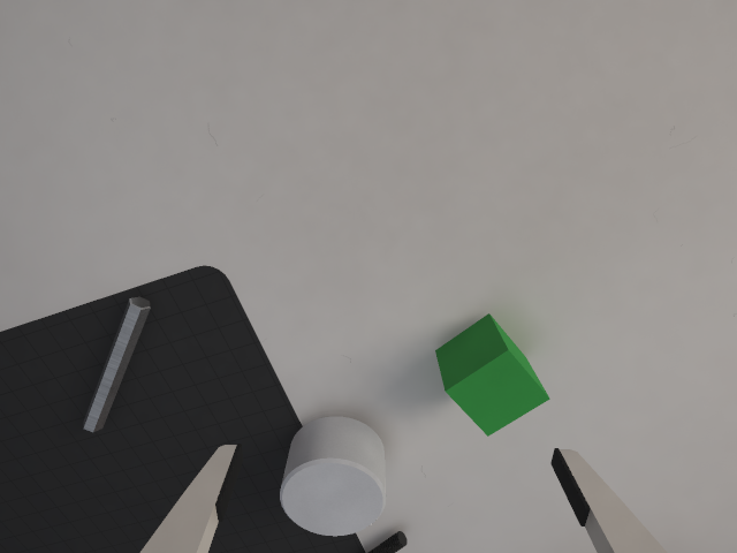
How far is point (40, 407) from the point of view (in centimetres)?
21.7

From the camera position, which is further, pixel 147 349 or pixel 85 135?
pixel 147 349

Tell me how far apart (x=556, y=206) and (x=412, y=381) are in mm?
101

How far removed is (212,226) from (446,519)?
0.201 metres

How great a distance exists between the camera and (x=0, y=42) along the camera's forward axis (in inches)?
6.11

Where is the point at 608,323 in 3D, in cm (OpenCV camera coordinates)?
(10.8, 2.1, 19.6)

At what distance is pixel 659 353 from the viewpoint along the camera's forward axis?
202 millimetres

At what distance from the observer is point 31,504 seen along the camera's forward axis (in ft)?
0.797

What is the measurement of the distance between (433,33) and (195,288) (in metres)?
0.139

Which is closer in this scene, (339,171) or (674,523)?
(339,171)

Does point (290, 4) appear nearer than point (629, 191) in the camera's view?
Yes

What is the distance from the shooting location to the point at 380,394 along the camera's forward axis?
213 mm

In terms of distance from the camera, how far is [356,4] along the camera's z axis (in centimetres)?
15.0

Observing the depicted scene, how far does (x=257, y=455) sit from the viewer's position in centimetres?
22.8

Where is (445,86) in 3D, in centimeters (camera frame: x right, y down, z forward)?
(2.8, -6.9, 15.9)

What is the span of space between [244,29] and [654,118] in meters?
0.153

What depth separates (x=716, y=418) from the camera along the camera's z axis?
21.6 centimetres

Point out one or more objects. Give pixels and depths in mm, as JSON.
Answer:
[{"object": "cube", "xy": [488, 376], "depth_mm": 172}, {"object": "cylinder", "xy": [334, 477], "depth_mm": 193}]
